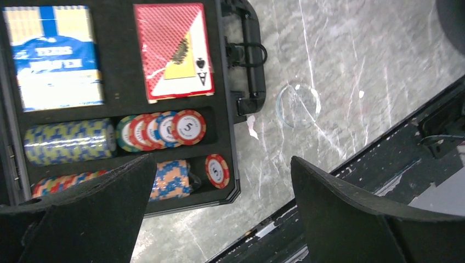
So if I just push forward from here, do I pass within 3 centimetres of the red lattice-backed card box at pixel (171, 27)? No.
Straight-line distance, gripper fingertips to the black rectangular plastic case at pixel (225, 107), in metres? About 0.115 metres.
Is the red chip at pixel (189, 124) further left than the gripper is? Yes.
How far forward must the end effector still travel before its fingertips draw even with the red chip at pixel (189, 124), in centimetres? About 9.2 centimetres.
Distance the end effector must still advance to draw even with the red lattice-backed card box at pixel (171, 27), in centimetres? About 14.3 centimetres.
